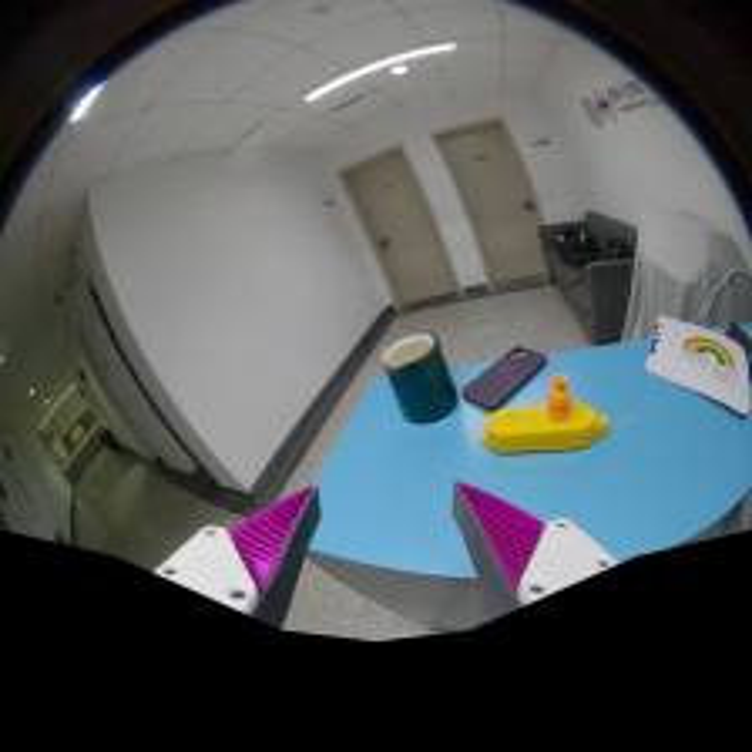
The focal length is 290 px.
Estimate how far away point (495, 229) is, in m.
2.88
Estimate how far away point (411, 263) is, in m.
3.48
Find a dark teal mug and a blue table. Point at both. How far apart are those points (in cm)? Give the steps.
Dark teal mug: pixel (417, 377), depth ≈ 42.8 cm
Blue table: pixel (421, 488), depth ≈ 36.6 cm
Gap across the image ≈ 14.6 cm
Depth gap = 42.8 - 36.6 = 6.2 cm
Straight-line distance = √(gap across the image² + depth gap²) = √(14.6² + 6.2²) = 15.9 cm
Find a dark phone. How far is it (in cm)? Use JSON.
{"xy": [508, 377], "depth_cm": 45.8}
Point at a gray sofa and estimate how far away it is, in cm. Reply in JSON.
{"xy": [599, 276], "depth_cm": 120.6}
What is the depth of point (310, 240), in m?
2.63
